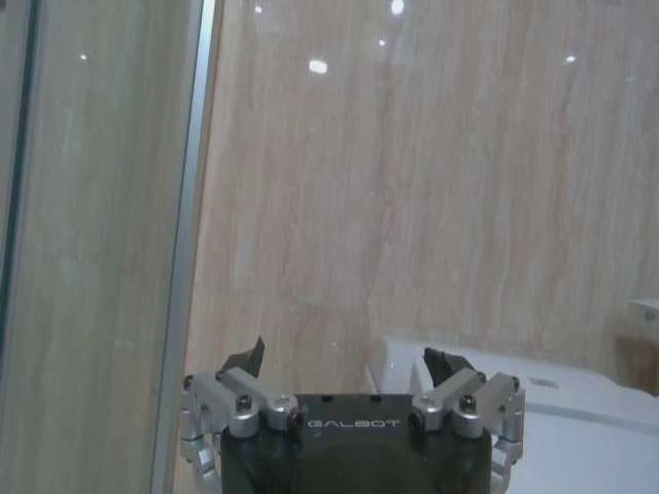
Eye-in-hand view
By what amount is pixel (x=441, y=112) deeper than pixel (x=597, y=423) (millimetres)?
303 mm
